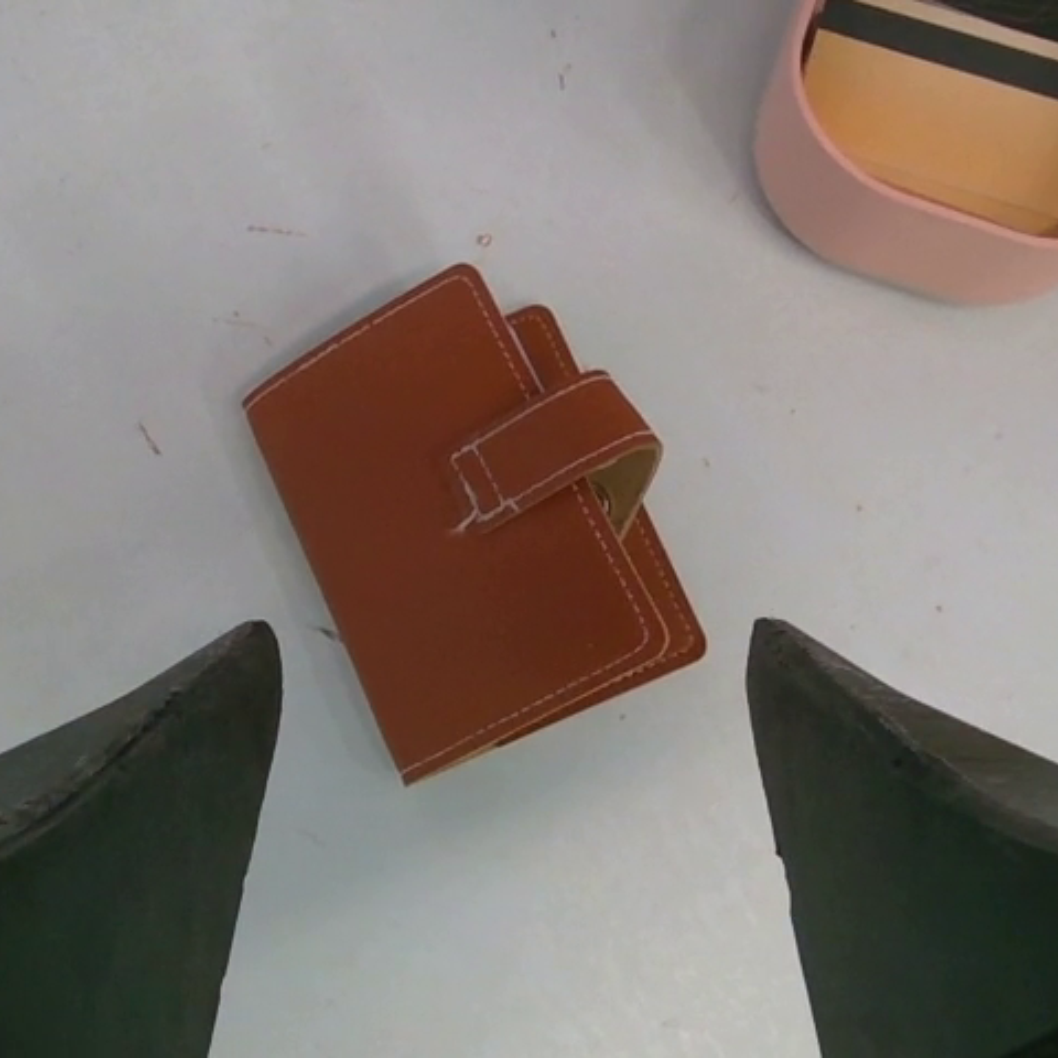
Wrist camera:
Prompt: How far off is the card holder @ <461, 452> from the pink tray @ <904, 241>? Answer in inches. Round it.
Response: Roughly 5 in in a straight line.

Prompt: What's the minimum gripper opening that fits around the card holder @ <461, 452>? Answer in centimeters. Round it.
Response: Looks like 9 cm.

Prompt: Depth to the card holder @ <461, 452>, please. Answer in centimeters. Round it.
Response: It's roughly 21 cm from the lens.

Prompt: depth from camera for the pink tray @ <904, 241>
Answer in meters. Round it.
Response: The depth is 0.24 m.

